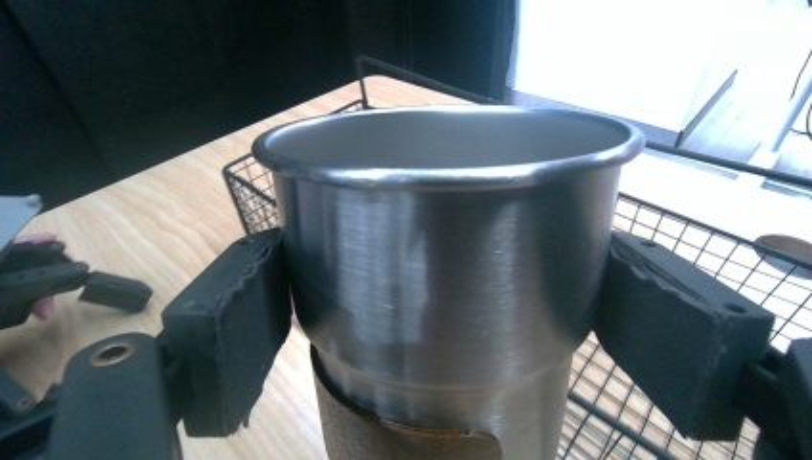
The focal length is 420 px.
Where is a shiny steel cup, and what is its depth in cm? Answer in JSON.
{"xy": [447, 204], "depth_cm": 5.6}
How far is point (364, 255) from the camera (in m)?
0.06
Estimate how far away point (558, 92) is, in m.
1.88
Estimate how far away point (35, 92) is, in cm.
90.0
